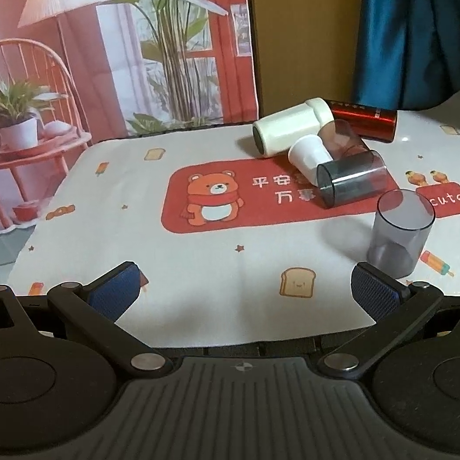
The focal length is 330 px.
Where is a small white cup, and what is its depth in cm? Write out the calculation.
Position in the image: (306, 154)
Endpoints: (299, 170), (324, 145)
Span in the image = sqrt((324 - 299)**2 + (170 - 145)**2) = 35 px
Actual span ~ 5.6 cm
Distance from the camera = focal length * actual span / span in the image = 330 * 5.6 / 35 = 52.8 cm
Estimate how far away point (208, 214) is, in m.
0.482
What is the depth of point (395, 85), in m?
0.673
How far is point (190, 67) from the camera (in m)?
0.810
